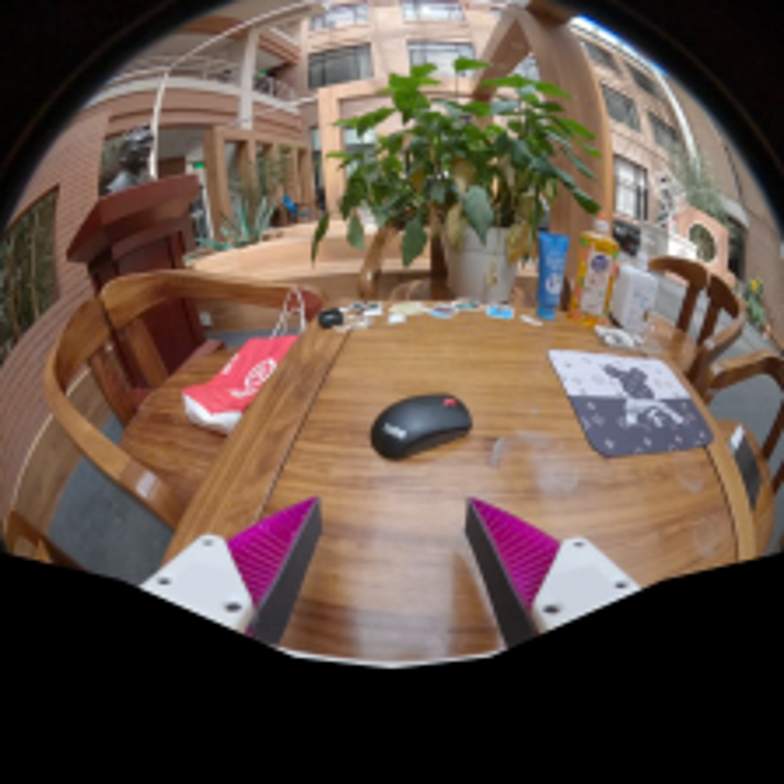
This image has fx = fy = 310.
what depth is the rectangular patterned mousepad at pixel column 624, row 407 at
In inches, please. 11.9 inches
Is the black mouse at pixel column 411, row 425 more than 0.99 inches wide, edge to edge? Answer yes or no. Yes
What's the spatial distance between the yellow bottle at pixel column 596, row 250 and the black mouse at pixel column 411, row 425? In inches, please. 17.8 inches
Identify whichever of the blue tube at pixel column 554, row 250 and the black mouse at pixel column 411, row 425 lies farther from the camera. The blue tube
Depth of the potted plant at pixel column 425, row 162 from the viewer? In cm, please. 68.7 centimeters
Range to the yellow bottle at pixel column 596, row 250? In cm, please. 39.9 centimeters
